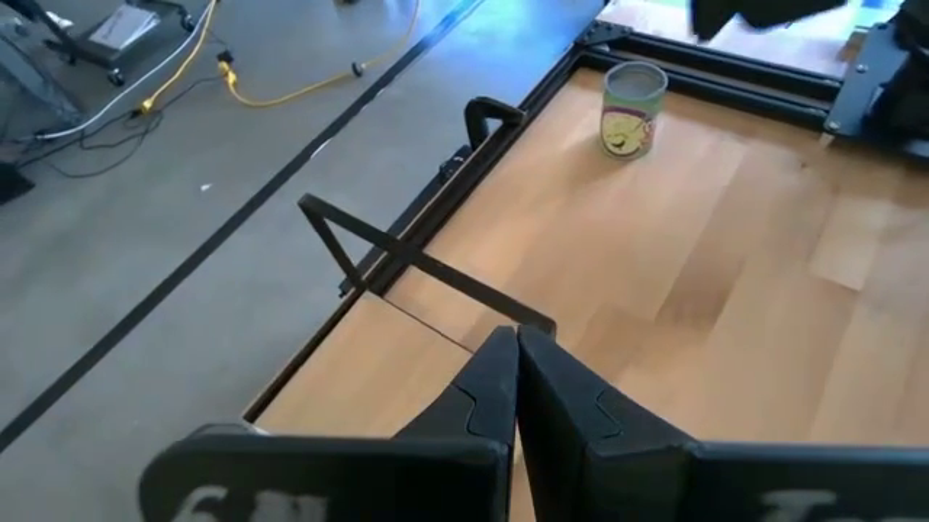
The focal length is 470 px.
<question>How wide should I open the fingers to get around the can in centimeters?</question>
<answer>5.6 centimetres</answer>
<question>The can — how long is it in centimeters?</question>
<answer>10.5 centimetres</answer>
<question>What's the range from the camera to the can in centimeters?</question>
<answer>50.8 centimetres</answer>
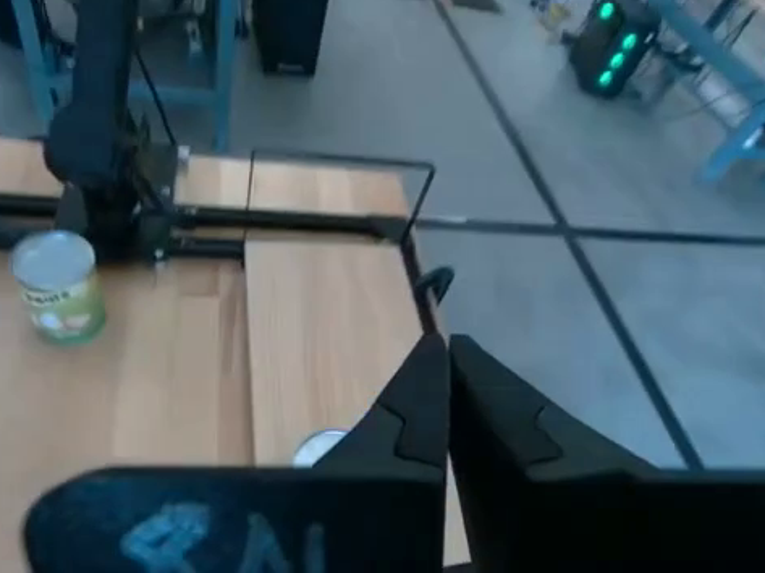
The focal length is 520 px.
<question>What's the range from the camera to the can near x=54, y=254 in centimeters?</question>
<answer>48.7 centimetres</answer>
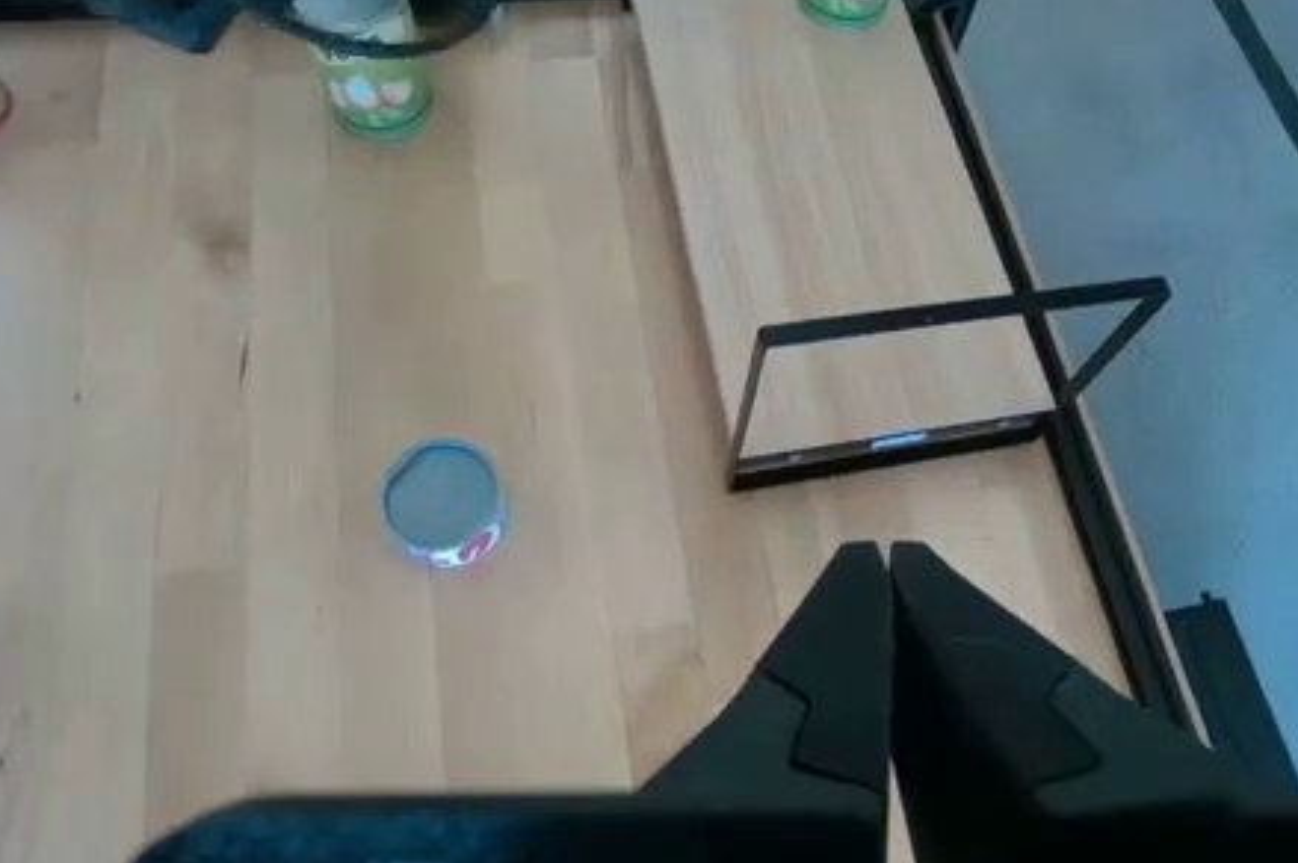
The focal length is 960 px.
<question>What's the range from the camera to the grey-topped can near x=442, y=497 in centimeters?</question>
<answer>52.6 centimetres</answer>
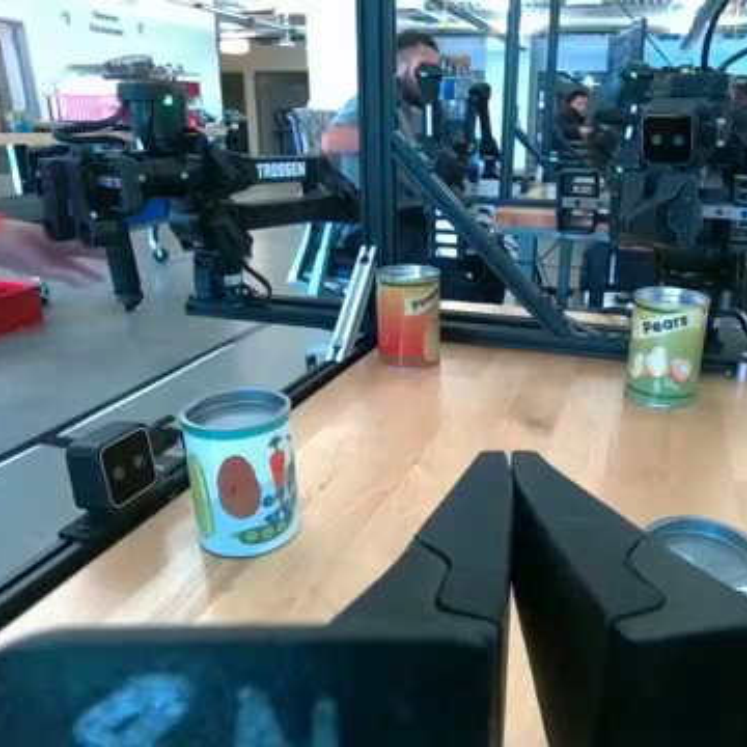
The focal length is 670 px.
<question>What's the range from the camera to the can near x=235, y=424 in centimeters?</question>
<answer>41.0 centimetres</answer>
